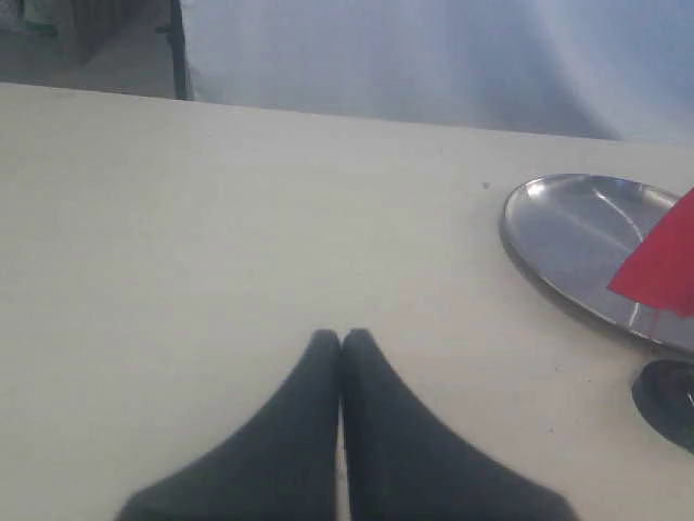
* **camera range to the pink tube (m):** not in frame
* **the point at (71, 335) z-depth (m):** 0.340
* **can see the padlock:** nope
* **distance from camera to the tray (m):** 0.499
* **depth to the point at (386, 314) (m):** 0.386
